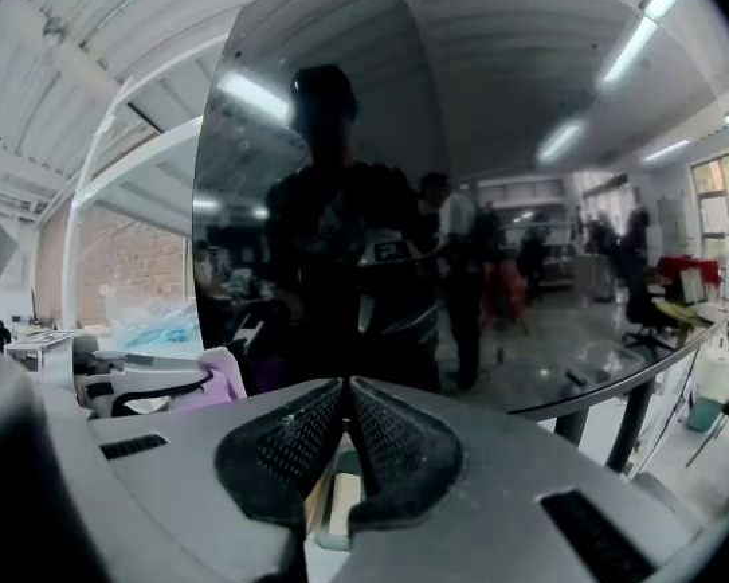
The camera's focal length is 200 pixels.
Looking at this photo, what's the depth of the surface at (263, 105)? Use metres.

0.144 metres

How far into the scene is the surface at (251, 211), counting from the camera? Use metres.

0.157 metres

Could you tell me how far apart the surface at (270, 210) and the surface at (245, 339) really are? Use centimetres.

12.2 centimetres

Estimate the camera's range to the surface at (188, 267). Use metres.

0.818 metres

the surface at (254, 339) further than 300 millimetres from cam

no

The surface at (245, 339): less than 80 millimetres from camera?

no

